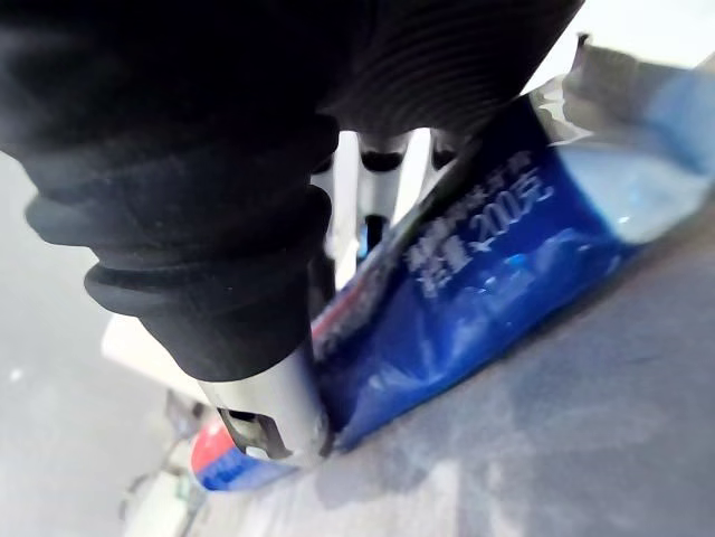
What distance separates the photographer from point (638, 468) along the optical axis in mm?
50

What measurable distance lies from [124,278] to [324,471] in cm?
10.3

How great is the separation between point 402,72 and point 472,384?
0.243 ft

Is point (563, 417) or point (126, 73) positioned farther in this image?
point (563, 417)

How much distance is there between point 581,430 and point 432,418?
3.9 cm

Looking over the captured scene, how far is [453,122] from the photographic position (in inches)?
3.17

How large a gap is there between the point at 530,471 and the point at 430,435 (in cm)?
2.9

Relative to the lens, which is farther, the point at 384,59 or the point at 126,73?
the point at 384,59

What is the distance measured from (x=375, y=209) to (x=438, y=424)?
0.267 feet

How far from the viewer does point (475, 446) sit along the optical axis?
3.17 inches

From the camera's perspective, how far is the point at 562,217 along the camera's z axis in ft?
0.219

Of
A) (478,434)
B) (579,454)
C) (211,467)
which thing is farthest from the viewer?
(211,467)

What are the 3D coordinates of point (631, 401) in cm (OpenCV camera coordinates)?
(4.9, 2.1, 5.9)

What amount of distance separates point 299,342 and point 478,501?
5.3cm

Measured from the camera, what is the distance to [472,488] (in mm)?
77

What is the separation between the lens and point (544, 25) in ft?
0.198

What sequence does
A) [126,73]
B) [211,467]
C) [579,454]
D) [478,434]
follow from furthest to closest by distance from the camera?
1. [211,467]
2. [478,434]
3. [579,454]
4. [126,73]

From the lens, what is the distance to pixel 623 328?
2.65 inches

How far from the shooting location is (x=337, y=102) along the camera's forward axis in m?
0.063

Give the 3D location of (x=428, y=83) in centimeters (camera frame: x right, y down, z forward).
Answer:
(1.6, -4.0, 6.9)

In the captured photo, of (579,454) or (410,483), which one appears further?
(410,483)

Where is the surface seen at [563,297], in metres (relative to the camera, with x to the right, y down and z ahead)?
(0.045, 0.003, 0.071)

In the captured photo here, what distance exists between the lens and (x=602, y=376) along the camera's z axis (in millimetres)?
66
